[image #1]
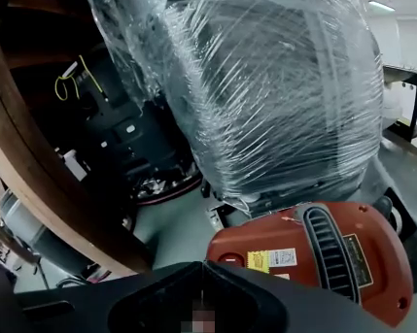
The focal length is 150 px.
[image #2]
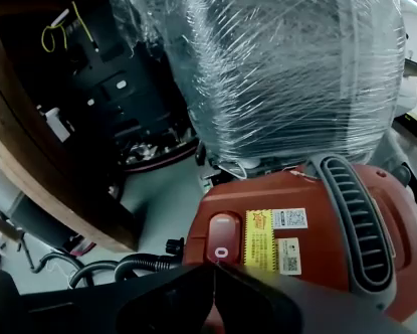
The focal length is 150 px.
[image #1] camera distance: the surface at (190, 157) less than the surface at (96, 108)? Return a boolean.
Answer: false
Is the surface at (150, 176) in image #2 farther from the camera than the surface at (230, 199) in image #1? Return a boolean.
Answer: true
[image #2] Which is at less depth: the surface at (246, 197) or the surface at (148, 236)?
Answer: the surface at (246, 197)
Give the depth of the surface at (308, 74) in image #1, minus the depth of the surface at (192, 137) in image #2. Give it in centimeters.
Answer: -77.9 centimetres
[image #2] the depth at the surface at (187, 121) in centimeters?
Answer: roughly 105.6 centimetres
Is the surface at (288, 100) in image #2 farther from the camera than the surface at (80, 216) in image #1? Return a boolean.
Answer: false
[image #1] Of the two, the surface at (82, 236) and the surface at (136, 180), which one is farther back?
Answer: the surface at (136, 180)
